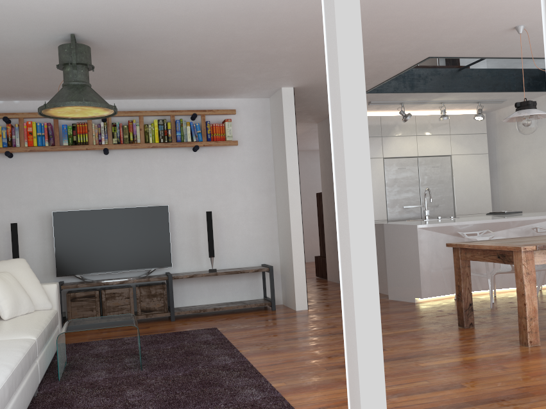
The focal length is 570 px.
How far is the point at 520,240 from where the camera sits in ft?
15.9

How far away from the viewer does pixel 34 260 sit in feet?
20.2

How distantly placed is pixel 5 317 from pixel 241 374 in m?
1.87

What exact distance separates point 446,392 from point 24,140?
492cm

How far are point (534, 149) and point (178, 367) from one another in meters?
6.36

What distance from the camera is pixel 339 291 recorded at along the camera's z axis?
7.71 m

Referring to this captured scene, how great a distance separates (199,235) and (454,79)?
3.79m

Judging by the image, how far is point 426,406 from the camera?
3.03 m

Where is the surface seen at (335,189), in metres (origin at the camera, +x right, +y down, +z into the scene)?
(0.21, -0.05, 1.87)

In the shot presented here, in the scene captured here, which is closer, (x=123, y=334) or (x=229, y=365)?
(x=229, y=365)

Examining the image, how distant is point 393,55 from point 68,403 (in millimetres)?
4041

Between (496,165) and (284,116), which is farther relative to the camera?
(496,165)

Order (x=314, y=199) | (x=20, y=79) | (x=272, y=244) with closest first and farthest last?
1. (x=20, y=79)
2. (x=272, y=244)
3. (x=314, y=199)

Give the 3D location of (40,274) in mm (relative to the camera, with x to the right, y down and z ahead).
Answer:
(-2544, 761, 6159)

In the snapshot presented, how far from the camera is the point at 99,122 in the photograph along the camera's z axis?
639 cm

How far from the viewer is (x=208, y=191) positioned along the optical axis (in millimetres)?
6682

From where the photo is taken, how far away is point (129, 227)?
624 centimetres

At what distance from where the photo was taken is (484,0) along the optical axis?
4.10 meters

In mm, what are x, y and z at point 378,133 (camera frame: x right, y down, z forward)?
(1534, -1033, 8345)

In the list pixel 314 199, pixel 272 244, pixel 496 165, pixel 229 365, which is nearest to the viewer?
pixel 229 365

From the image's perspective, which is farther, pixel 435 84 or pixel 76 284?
pixel 435 84

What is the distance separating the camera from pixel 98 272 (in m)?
6.13

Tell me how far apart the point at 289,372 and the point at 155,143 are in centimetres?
345
